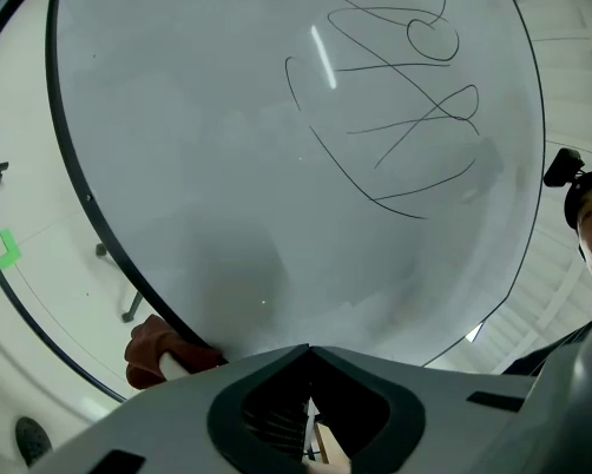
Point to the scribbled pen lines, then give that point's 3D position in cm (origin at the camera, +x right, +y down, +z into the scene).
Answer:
[409, 127], at (10.9, -11.0, 14.2)

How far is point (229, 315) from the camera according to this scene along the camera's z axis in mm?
198

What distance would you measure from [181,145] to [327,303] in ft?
0.735

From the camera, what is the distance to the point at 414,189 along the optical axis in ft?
0.553

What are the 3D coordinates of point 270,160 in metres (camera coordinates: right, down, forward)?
(-0.021, -0.062, 0.140)

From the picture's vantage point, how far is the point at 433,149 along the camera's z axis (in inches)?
6.03

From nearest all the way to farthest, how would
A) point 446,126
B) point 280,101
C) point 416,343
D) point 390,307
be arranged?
point 280,101 → point 446,126 → point 390,307 → point 416,343

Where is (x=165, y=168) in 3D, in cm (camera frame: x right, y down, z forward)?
(-10.7, -5.8, 12.6)

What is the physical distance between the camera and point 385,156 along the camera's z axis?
15.0 cm

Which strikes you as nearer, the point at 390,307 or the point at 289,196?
the point at 289,196

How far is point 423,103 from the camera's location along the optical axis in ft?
0.435

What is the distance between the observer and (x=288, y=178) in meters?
0.148

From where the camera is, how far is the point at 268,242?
0.168 m

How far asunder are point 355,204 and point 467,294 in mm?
394

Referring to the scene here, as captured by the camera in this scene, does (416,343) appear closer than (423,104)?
No

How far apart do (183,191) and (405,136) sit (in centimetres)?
20.8

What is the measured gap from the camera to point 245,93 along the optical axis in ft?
0.381

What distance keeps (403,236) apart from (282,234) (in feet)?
0.471
